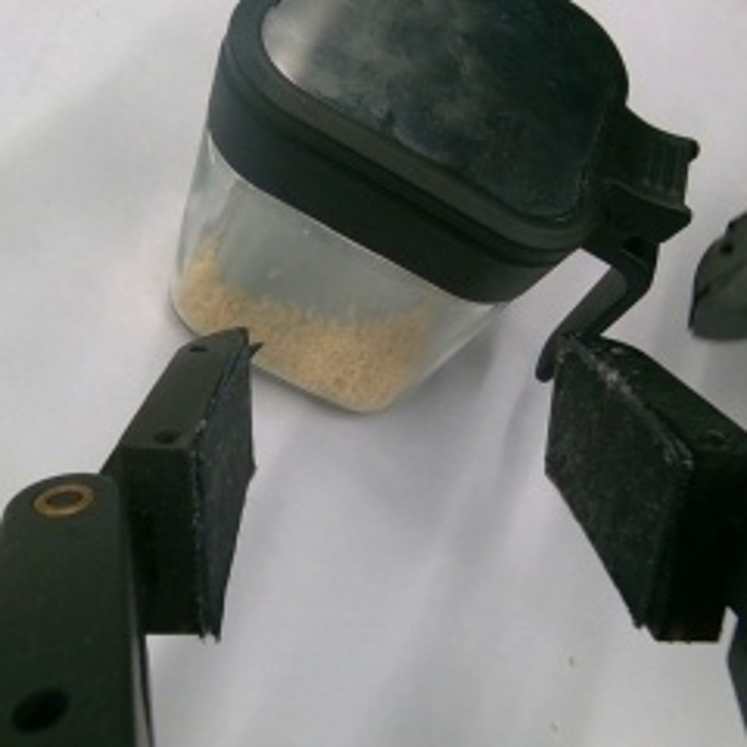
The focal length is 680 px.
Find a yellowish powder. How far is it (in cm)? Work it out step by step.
Position in the image: (347, 359)
Edges: (176, 300), (419, 367)
Span in pixels = √((419 − 176)² + (367 − 300)²) = 252 px
True span ≈ 6.3 cm
Distance = focal length × true span ÷ span in pixels = 680 × 6.3 ÷ 252 = 17.0 cm
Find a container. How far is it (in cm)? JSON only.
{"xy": [431, 150], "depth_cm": 11.8}
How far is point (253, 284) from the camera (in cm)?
15.2
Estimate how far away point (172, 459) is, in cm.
7.3
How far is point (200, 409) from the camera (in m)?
0.082
